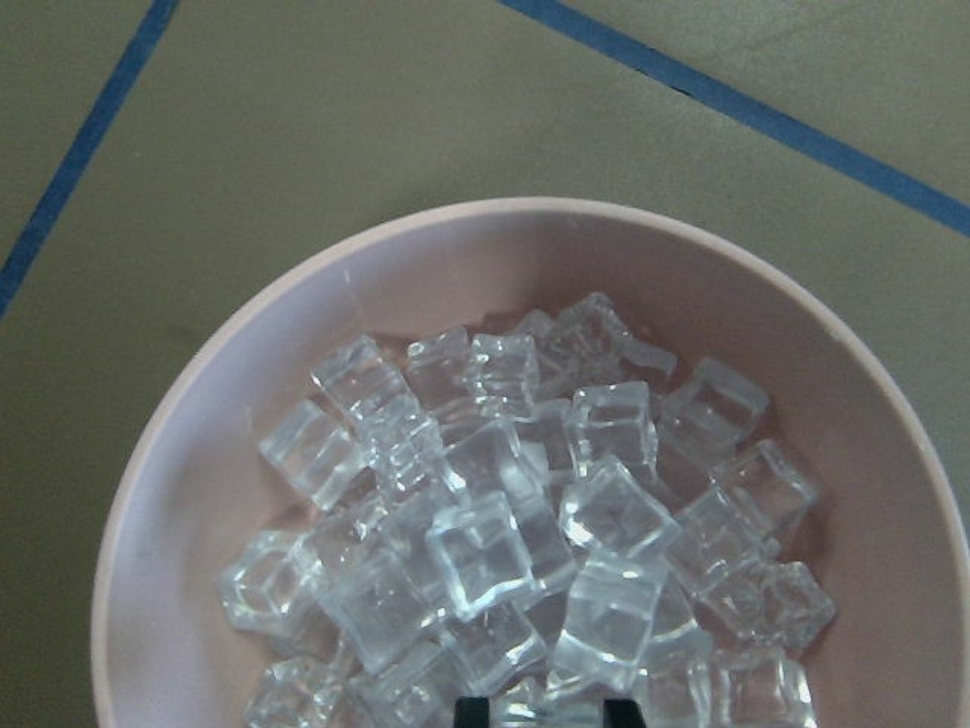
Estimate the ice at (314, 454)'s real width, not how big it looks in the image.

2.8cm

